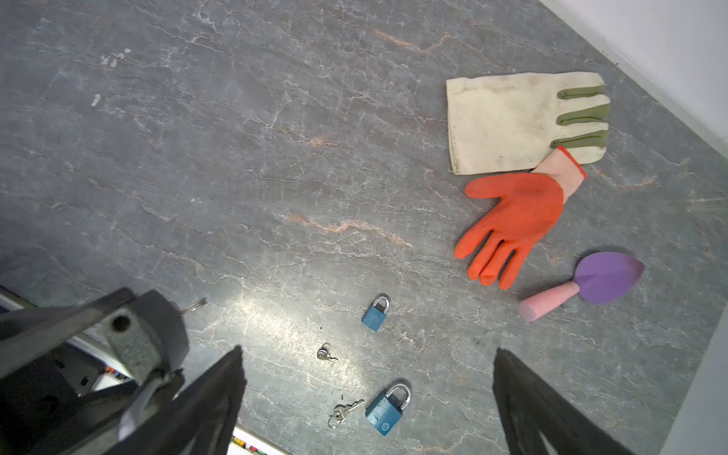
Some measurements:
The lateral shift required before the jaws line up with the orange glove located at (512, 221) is 20.4 cm to the right.
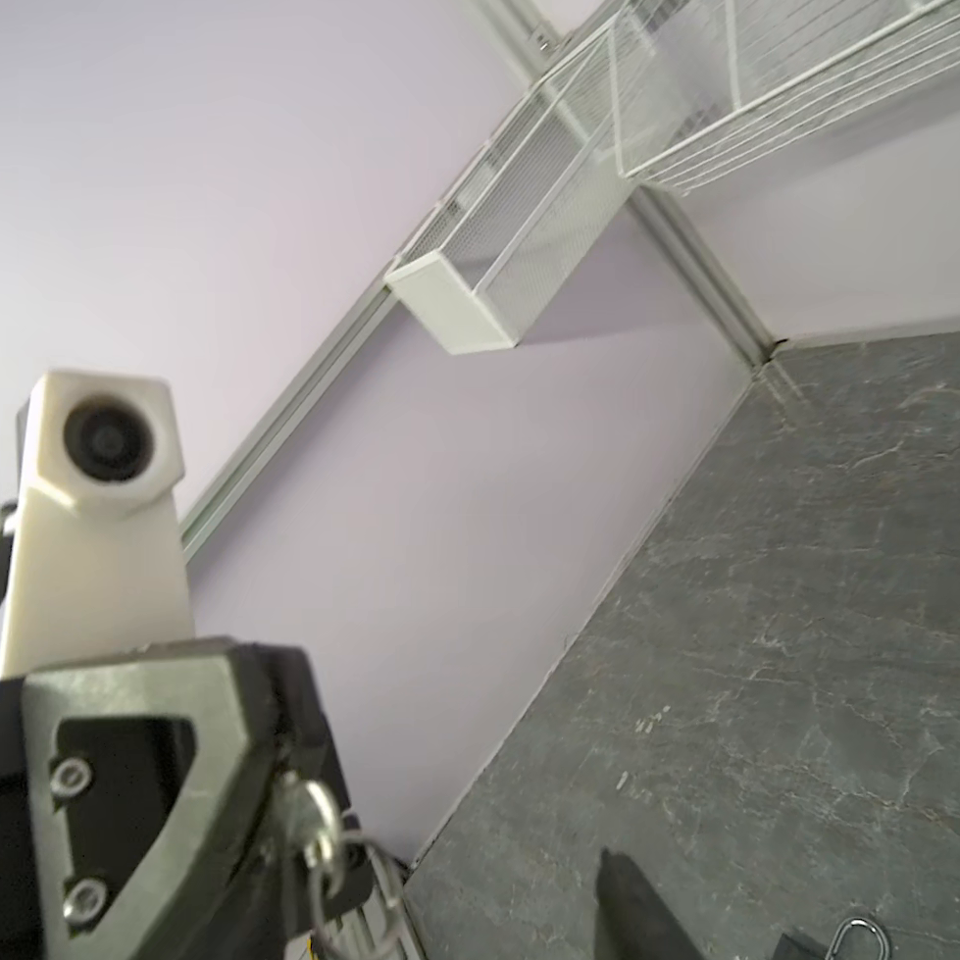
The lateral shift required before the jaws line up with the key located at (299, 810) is 2.0 cm to the left.
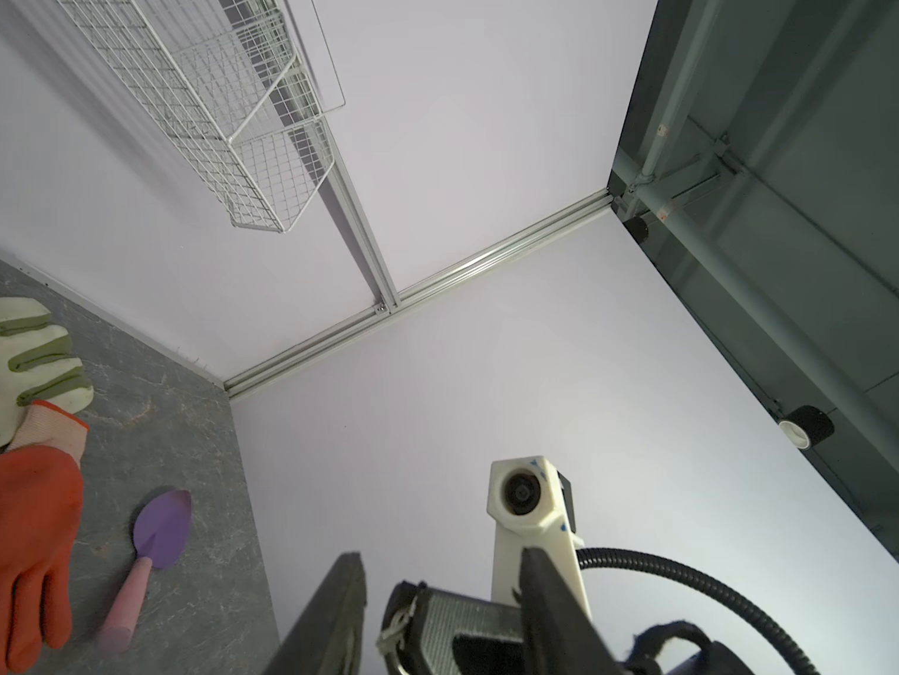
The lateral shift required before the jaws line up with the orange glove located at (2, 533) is 34.0 cm to the left.
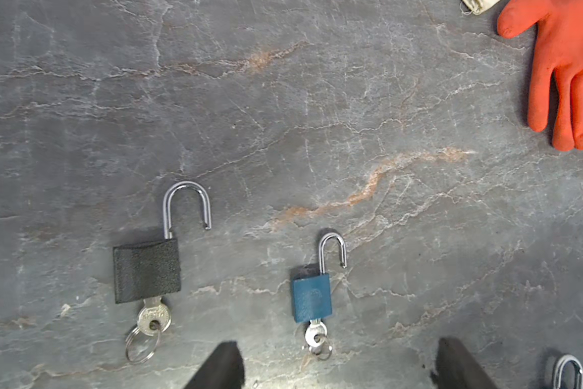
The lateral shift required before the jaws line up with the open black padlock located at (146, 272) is 9.9 cm to the left.
